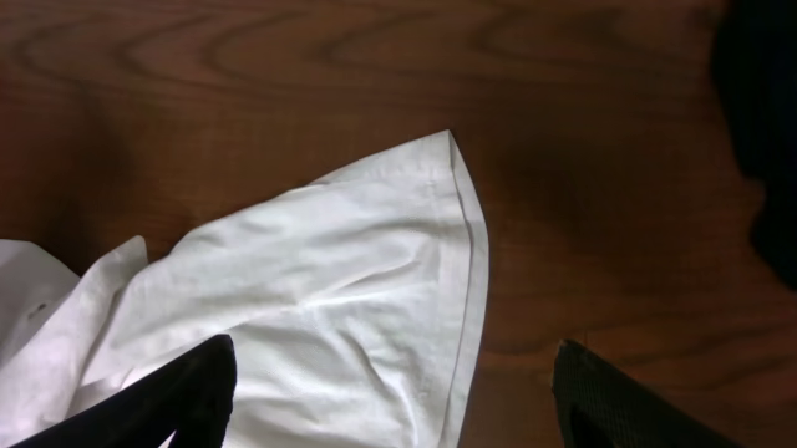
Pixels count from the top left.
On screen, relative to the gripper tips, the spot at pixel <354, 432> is lower.
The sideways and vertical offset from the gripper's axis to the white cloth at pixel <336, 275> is 4.4 cm left and 9.1 cm down.
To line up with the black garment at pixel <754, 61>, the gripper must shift right.
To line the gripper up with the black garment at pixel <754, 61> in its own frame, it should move 24.5 cm right and 5.7 cm up.
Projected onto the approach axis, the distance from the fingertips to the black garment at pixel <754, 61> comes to 22.6 cm.
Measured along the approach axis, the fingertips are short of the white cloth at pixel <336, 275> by 18.6 cm.
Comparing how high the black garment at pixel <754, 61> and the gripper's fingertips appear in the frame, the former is higher.
